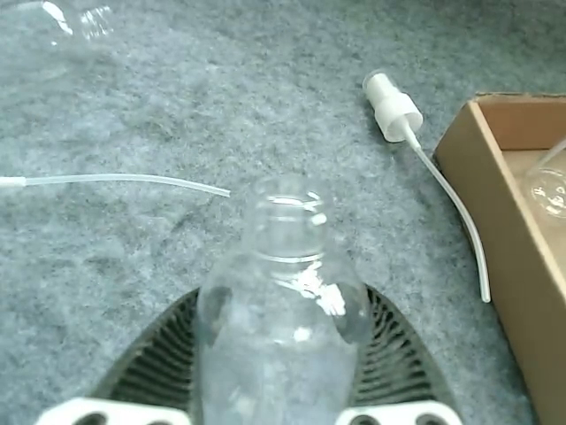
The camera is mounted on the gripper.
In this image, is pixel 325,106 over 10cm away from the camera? yes
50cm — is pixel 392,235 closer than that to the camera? yes
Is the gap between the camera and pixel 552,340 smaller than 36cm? yes
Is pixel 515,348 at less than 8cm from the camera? no
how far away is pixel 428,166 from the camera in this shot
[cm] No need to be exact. 21
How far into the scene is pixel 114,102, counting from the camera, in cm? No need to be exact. 22
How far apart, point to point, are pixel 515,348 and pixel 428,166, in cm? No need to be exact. 9
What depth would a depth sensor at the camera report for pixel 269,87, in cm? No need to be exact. 24
